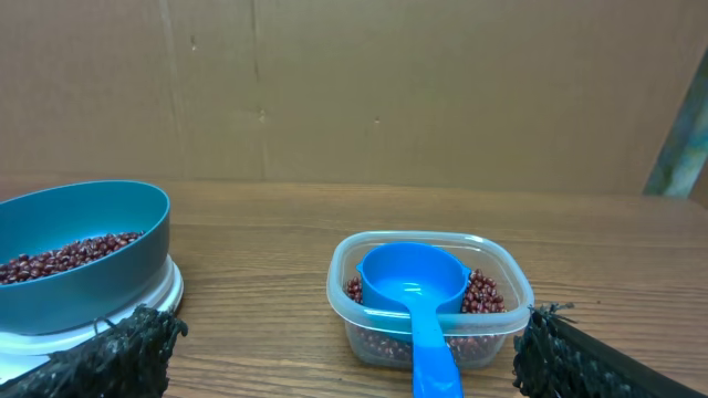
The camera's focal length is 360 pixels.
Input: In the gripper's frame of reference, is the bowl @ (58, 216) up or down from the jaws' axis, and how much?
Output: It's 93 mm down.
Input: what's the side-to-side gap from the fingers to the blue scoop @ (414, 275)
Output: 57 mm right or so.
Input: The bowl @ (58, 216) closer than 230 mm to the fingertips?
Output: no
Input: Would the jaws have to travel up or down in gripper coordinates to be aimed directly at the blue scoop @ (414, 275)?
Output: Move down.
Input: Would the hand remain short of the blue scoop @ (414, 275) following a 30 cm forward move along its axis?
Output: no
